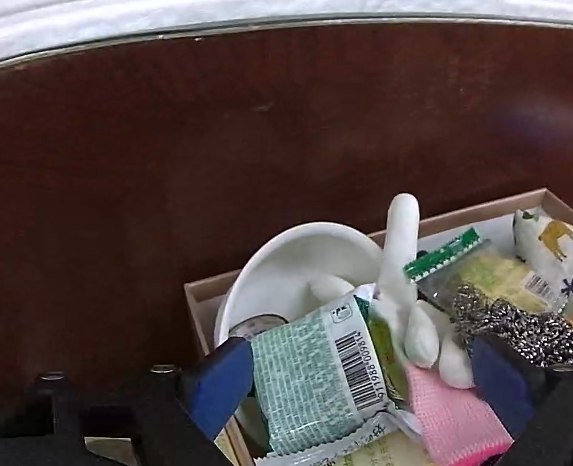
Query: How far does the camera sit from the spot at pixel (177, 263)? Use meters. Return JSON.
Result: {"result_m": 0.242}
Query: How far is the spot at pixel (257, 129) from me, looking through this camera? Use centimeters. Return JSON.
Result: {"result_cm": 22.0}
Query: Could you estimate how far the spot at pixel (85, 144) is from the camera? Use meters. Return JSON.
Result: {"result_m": 0.192}
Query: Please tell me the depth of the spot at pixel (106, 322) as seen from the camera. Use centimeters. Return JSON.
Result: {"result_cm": 24.4}
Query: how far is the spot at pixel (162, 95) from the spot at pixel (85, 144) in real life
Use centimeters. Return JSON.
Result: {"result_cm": 3.7}
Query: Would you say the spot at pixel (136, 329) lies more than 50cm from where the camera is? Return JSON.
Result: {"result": false}
